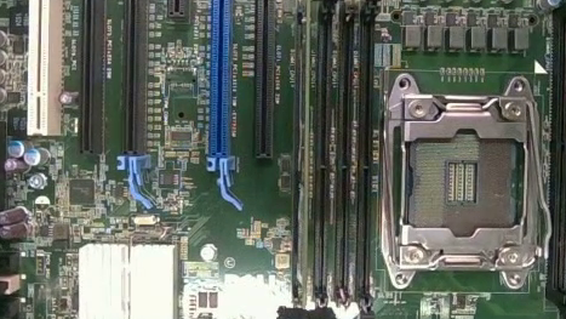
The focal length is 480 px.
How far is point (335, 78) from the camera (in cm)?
23.0
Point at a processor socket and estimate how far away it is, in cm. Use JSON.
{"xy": [464, 206], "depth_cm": 22.9}
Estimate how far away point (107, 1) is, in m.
0.229
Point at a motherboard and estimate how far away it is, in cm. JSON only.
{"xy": [347, 89], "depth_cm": 23.0}
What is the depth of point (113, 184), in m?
0.230
